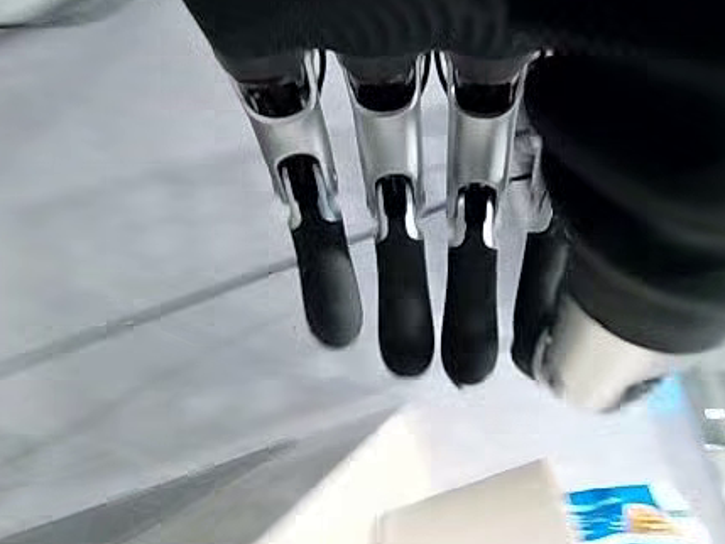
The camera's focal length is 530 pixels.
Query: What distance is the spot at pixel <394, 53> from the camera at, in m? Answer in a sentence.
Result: The z-distance from the camera to the spot at pixel <394, 53> is 0.076m.
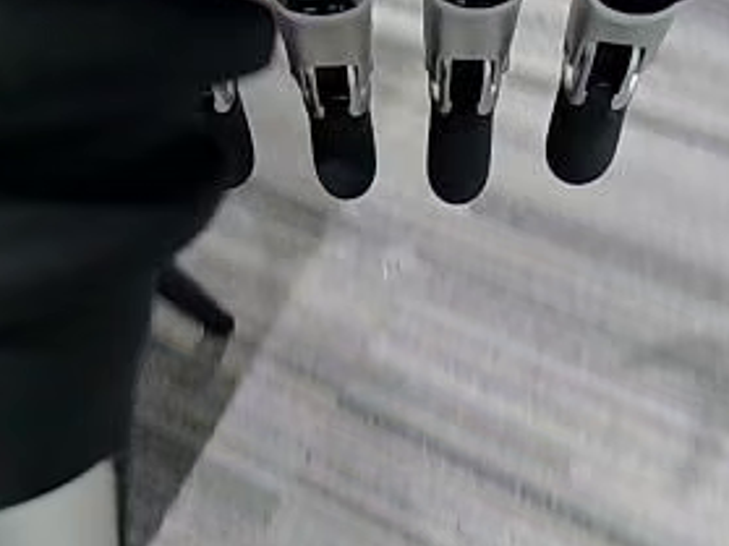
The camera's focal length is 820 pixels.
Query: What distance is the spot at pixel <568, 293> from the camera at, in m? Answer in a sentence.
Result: The z-distance from the camera to the spot at pixel <568, 293> is 0.621m.
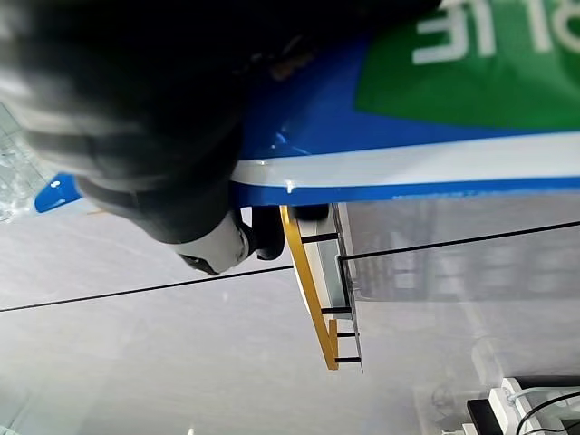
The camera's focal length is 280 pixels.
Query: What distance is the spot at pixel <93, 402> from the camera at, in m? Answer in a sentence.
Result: The z-distance from the camera to the spot at pixel <93, 402> is 0.870m.
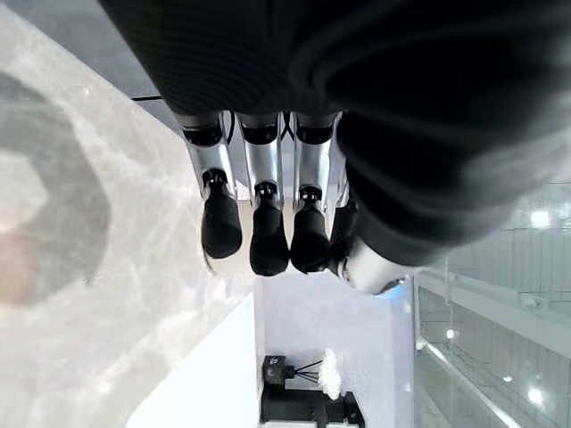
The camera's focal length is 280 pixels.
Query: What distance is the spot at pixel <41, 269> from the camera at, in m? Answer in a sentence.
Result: The z-distance from the camera to the spot at pixel <41, 269> is 0.103m.
